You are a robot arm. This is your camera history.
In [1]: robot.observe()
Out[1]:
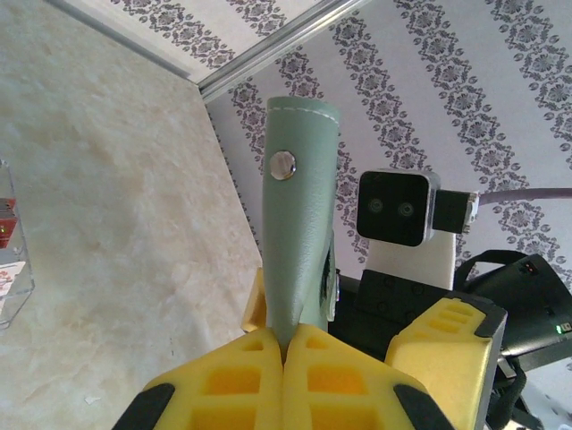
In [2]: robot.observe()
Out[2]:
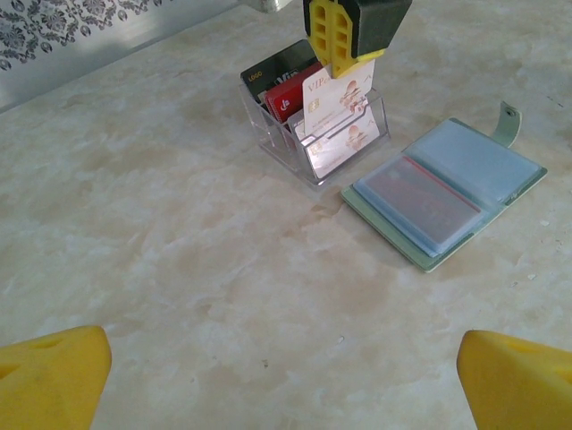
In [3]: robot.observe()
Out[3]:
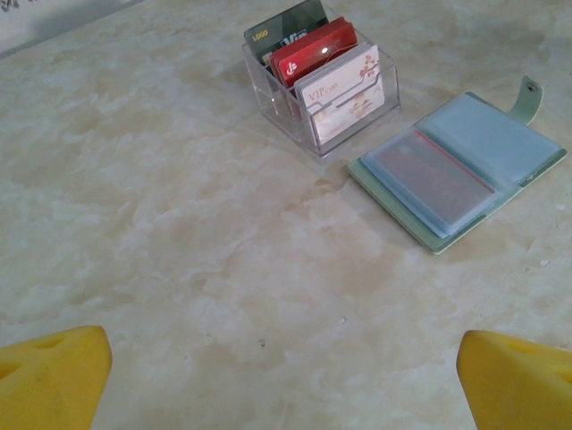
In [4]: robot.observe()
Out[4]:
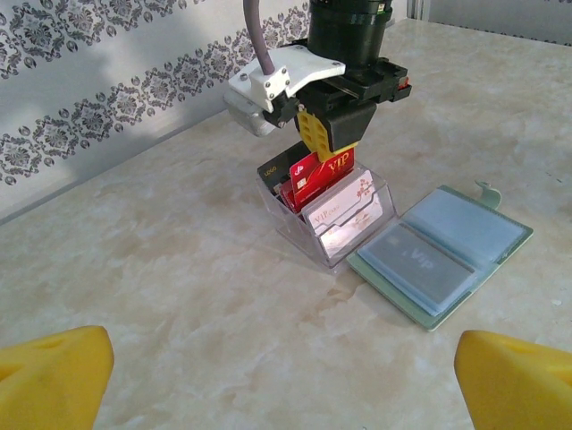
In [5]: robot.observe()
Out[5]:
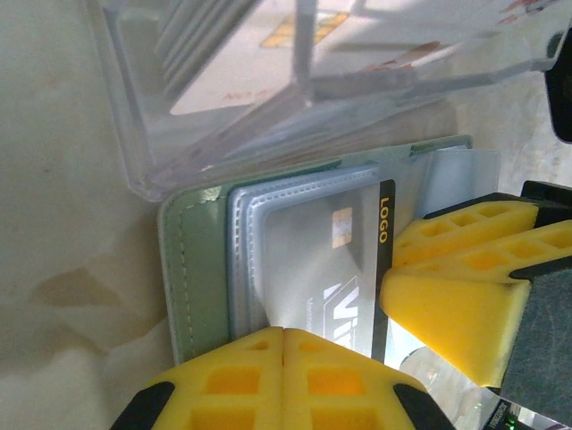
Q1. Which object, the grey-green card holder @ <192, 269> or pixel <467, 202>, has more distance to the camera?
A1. Pixel <467, 202>.

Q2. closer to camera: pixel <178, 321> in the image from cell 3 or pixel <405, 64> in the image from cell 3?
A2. Pixel <178, 321> in the image from cell 3.

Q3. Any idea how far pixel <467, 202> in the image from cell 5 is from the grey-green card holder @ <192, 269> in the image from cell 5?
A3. 11.9 centimeters.

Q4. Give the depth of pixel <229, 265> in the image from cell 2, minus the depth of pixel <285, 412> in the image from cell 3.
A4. 8.7 centimeters.

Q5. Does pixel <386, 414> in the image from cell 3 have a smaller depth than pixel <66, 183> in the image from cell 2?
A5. Yes.

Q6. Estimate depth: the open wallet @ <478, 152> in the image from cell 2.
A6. 32.3 centimeters.

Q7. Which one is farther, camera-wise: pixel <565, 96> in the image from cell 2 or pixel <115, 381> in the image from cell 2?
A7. Pixel <565, 96> in the image from cell 2.

